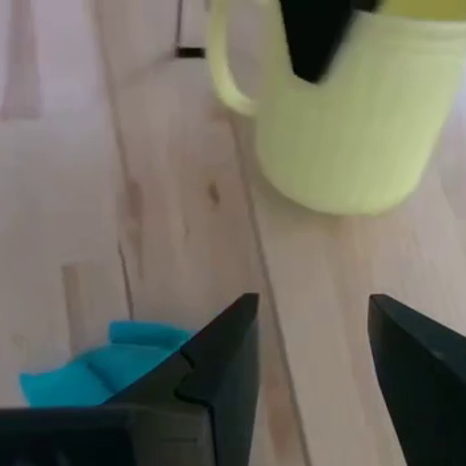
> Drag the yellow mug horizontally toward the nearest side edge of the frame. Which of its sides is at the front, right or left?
right
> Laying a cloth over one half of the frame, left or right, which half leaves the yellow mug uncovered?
left
